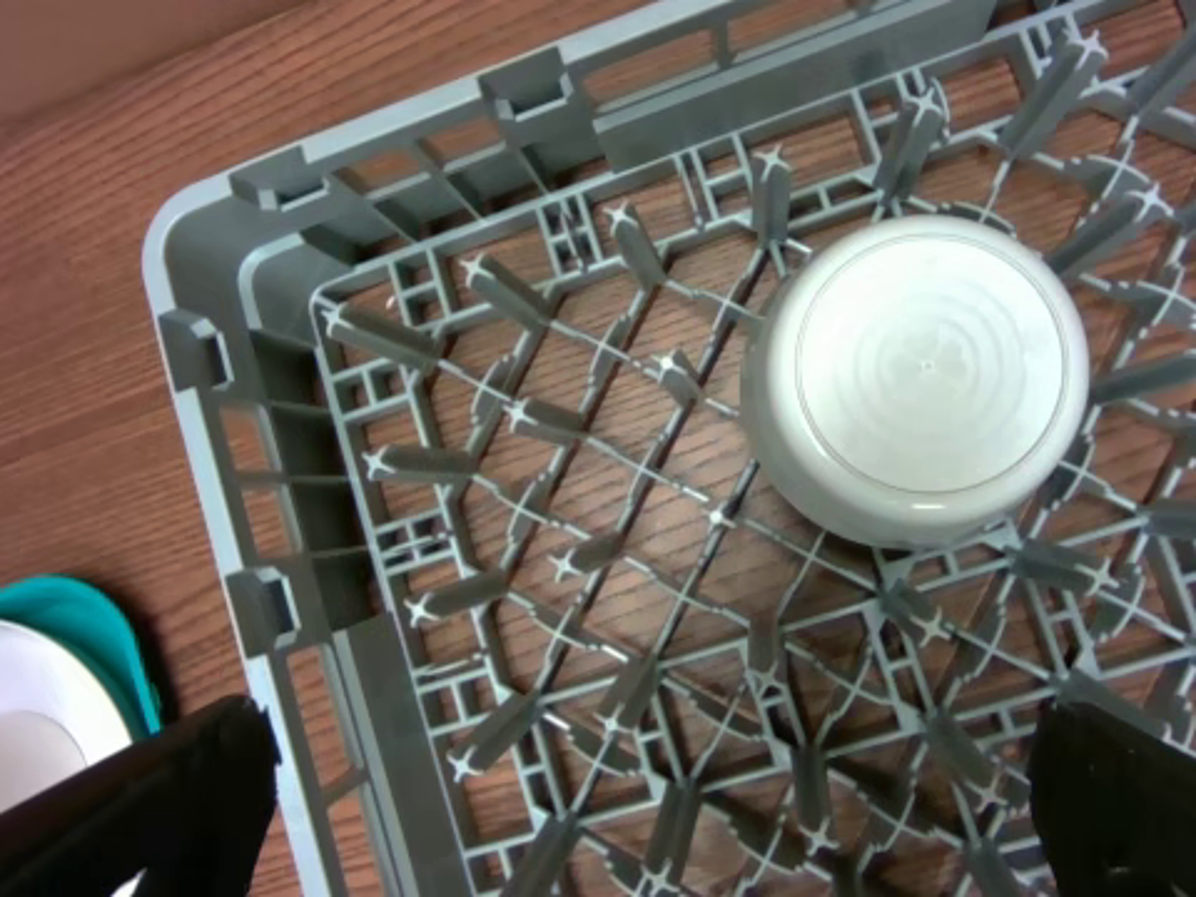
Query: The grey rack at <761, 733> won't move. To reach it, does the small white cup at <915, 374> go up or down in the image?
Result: Down.
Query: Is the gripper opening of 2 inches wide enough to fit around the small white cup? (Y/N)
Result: N.
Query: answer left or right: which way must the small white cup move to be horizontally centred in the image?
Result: Left.
